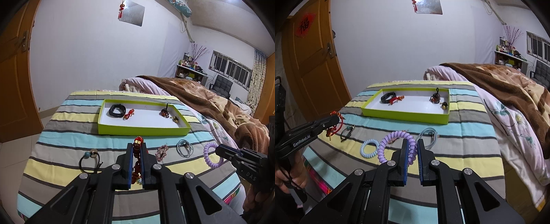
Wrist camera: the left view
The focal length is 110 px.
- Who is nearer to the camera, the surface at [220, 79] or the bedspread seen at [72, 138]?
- The bedspread seen at [72, 138].
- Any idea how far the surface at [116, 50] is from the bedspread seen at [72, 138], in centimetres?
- 131.9 cm.
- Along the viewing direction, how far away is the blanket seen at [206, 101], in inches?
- 27.9 in.
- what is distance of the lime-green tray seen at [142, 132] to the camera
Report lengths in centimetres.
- 27.7 cm.
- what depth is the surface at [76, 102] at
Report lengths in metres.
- 0.374 m.
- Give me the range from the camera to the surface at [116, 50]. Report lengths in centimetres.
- 115.4 cm.
